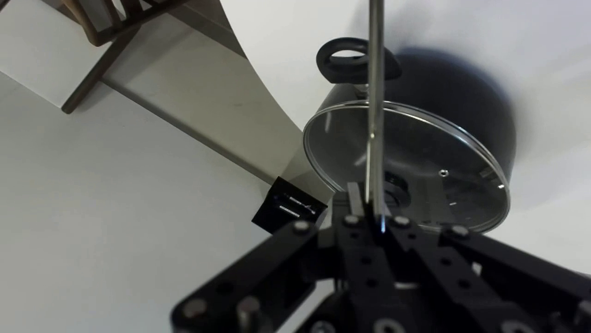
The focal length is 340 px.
Input: Work out how far the long metal spoon near 376,111 is from the camera's viewpoint.
A) 0.141 m B) 0.216 m C) 0.331 m D) 0.507 m
Output: A
Input: Work out how far the surface at 245,225 is from the camera's viewpoint.
A) 2.410 m B) 1.217 m
Output: B
Input: Work out how far the surface at 114,106 is from the camera's viewpoint.
A) 0.732 m B) 0.405 m C) 1.321 m D) 0.224 m
Output: C
Input: Work out how far the surface at 166,290 is from the camera's viewpoint.
A) 0.515 m B) 0.356 m C) 0.746 m D) 1.080 m
Output: D
Input: Work out how far the surface at 418,197 is from the camera's viewpoint.
A) 0.401 m B) 0.126 m C) 0.715 m D) 0.225 m
Output: A
